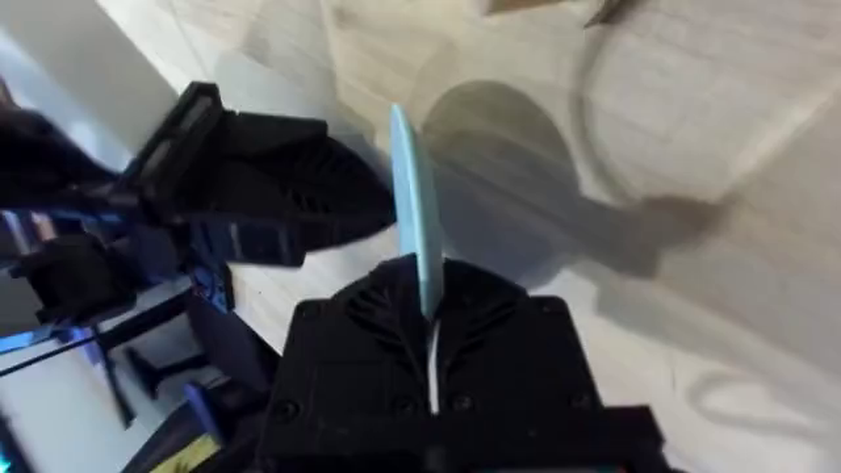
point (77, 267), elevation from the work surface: 10.8 centimetres.
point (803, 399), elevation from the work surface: 0.0 centimetres.
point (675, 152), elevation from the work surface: 0.0 centimetres.
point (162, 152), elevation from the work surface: 10.4 centimetres.
